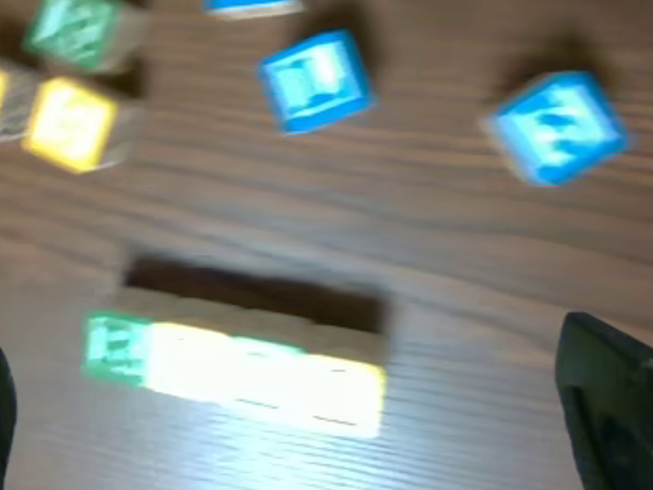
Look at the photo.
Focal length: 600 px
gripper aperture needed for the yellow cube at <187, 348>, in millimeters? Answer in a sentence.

The real-world width of the yellow cube at <187, 348> is close to 31 millimeters.

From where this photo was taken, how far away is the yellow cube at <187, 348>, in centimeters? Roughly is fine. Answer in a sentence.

The camera sees the yellow cube at <187, 348> at a depth of 24 centimeters.

